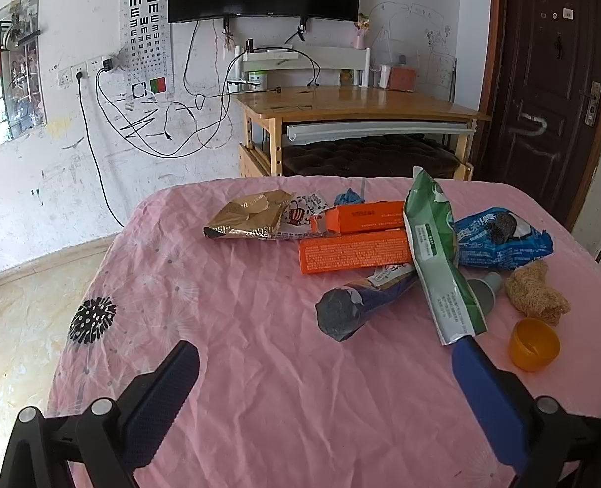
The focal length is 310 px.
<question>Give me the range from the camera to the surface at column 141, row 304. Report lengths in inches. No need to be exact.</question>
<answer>Approximately 9 inches.</answer>
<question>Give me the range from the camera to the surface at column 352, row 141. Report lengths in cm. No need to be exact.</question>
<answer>About 145 centimeters from the camera.</answer>
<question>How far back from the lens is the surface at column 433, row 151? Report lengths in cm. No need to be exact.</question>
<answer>141 centimeters or so.</answer>
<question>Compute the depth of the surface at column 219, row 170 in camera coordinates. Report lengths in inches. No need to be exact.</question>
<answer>The camera is 62 inches from the surface at column 219, row 170.</answer>
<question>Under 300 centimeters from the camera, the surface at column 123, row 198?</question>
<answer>Yes</answer>
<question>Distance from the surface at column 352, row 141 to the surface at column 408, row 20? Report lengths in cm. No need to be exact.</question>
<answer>It comes to 98 centimeters.</answer>
